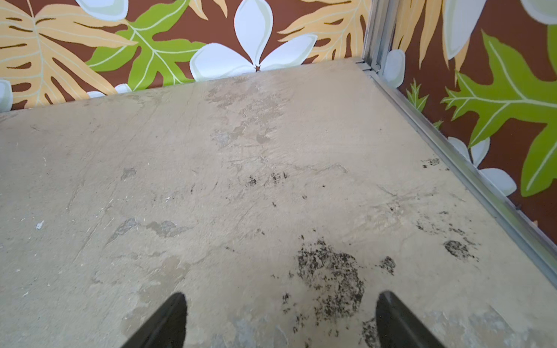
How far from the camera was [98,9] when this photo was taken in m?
0.360

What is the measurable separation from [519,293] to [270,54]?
0.434 m

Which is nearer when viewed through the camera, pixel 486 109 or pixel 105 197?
pixel 105 197

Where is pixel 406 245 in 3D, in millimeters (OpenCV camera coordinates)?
(106, 55, 212)

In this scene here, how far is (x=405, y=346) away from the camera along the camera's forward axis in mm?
77

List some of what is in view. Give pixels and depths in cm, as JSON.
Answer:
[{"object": "table", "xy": [194, 171], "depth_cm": 28.2}]

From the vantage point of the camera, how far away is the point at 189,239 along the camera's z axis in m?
0.227

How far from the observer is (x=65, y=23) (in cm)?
36.2

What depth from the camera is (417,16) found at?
37.9 centimetres

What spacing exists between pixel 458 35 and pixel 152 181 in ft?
1.332

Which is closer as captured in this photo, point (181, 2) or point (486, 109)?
point (486, 109)

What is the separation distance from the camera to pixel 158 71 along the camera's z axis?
0.434 m

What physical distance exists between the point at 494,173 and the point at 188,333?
357mm

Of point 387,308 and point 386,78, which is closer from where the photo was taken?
point 387,308

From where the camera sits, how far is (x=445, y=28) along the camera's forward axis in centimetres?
33.2

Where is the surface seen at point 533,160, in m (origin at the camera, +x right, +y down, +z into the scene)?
(0.259, -0.013, 0.255)

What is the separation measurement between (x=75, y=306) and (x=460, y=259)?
0.979 ft

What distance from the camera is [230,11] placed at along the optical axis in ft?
1.301
